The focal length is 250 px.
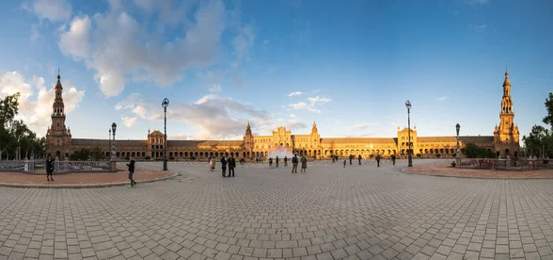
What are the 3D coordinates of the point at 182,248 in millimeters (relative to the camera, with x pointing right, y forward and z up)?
(-1745, 4600, -2205)

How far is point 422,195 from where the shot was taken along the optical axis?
10.2 m

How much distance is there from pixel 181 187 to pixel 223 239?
29.0 ft

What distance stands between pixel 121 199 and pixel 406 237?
9.76 meters

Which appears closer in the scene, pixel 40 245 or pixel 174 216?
pixel 40 245

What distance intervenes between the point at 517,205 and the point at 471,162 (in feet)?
82.0

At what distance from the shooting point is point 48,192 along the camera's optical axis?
11091 millimetres

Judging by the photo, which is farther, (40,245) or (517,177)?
(517,177)

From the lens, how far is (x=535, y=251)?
177 inches

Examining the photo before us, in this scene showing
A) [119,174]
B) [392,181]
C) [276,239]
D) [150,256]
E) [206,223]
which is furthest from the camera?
[119,174]

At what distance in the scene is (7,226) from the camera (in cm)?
585

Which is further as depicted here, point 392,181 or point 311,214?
point 392,181

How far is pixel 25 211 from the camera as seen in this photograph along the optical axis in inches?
289

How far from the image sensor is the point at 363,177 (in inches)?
705

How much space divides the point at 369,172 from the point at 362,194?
1284 centimetres

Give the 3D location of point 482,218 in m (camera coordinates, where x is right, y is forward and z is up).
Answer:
(5.60, 6.73, -2.39)

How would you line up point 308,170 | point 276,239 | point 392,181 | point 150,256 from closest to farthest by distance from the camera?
point 150,256
point 276,239
point 392,181
point 308,170

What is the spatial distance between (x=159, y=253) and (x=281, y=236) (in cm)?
233

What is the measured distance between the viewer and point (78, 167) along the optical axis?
21780 mm

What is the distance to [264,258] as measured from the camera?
4.11 metres

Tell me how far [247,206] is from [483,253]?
5.96 metres

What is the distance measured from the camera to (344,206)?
8009 mm

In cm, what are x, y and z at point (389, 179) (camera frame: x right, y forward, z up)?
(756, 1654, -331)
